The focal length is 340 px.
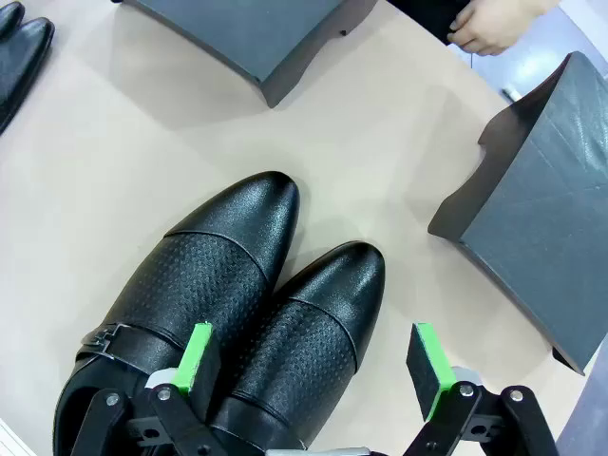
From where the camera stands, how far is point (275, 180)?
0.776ft

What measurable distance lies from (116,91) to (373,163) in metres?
0.24

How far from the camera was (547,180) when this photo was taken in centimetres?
22.3

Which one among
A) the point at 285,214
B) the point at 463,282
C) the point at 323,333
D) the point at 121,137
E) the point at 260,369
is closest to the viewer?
the point at 260,369

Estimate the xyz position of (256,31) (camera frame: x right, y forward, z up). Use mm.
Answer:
(-34, 213, 144)

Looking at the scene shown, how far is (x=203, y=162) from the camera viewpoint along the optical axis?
0.865ft

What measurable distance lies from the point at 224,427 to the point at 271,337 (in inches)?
2.43

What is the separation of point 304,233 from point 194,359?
17.0 cm

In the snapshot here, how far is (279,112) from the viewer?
280 mm

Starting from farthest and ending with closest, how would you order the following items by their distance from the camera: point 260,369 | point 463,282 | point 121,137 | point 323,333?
point 463,282 > point 121,137 > point 323,333 > point 260,369

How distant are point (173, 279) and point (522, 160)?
0.26 m

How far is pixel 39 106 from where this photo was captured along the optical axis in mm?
244

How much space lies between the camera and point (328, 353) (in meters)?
0.21

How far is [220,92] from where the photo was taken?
27.4 centimetres

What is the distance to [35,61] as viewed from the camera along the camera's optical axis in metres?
0.23

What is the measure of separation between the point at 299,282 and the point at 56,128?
25.8 cm

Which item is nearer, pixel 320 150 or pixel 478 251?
pixel 478 251

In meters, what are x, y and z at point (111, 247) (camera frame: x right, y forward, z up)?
(-0.153, 0.243, -0.010)

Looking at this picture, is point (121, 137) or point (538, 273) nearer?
point (538, 273)

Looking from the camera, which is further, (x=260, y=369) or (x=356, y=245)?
(x=356, y=245)

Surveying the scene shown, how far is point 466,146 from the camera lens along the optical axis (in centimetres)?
30.7

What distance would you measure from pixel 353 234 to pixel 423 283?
0.244ft

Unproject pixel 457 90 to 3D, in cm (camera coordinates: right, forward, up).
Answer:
(16.0, 31.6, 15.2)
